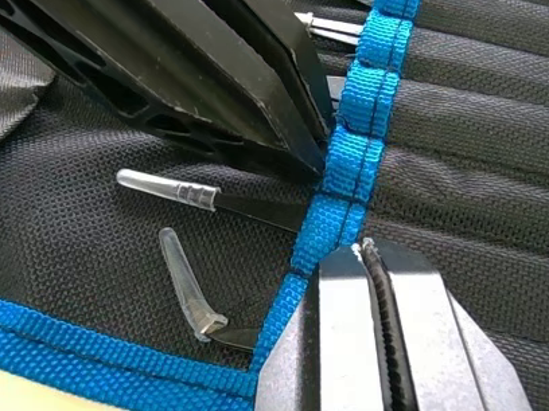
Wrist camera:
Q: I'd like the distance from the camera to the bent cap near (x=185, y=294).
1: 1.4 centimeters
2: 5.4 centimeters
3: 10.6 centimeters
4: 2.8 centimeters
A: 3
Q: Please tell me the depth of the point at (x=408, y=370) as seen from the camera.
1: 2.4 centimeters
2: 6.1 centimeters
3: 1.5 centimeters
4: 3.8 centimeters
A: 2
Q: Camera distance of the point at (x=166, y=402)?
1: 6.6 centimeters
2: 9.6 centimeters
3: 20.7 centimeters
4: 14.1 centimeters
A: 2
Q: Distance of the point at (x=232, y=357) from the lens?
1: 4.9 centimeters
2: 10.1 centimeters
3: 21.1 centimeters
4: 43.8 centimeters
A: 2
